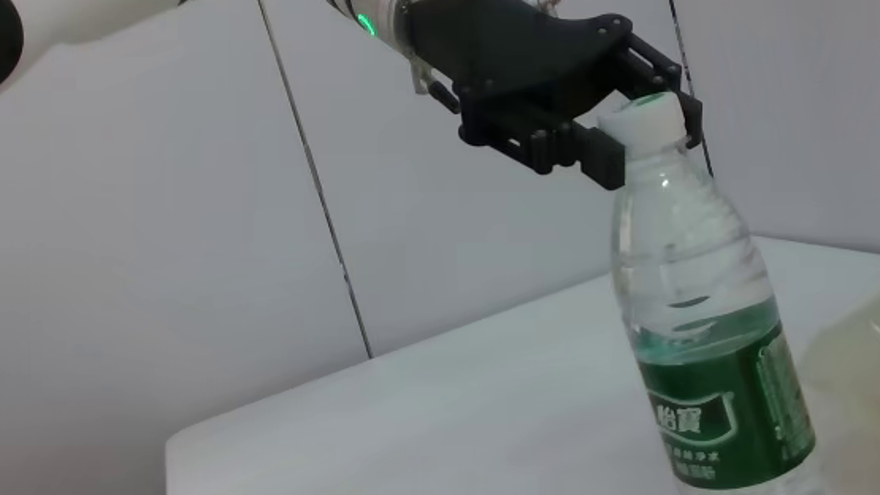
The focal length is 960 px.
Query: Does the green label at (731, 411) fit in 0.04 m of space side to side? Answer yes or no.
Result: No
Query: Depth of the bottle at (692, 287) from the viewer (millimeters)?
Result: That's 387 mm.
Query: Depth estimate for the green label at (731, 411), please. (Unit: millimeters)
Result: Roughly 389 mm from the viewpoint.
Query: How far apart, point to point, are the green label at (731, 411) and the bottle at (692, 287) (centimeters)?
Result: 5.3 cm
